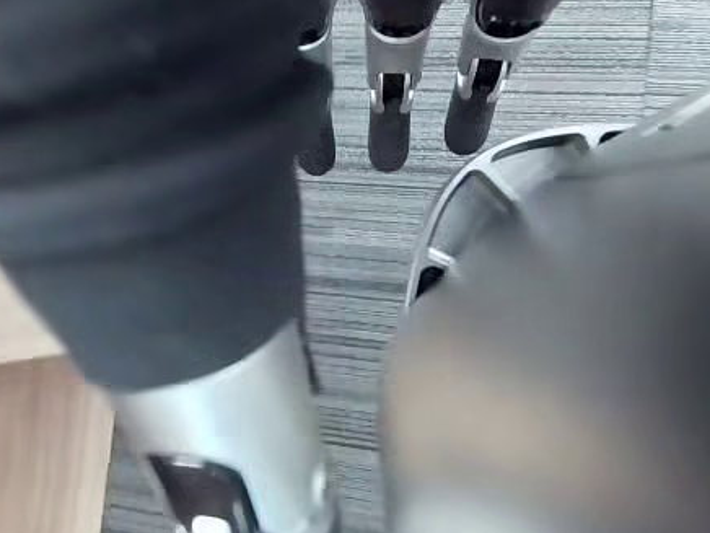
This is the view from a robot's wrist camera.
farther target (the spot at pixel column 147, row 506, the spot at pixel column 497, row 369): The spot at pixel column 147, row 506.
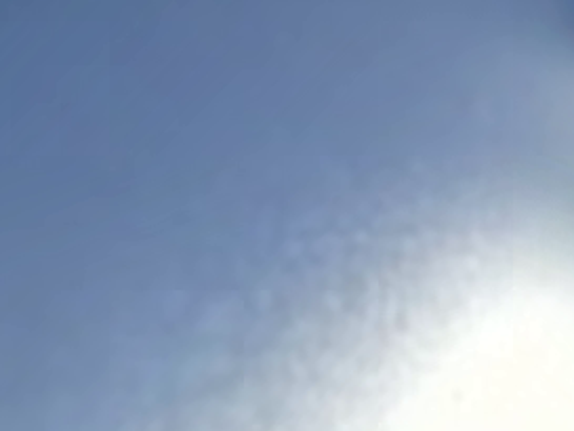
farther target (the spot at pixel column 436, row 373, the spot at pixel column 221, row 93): The spot at pixel column 436, row 373.
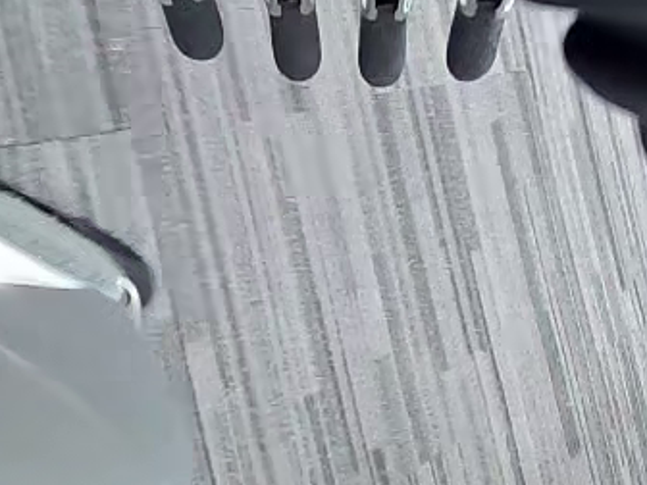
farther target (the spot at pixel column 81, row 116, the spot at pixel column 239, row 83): The spot at pixel column 239, row 83.
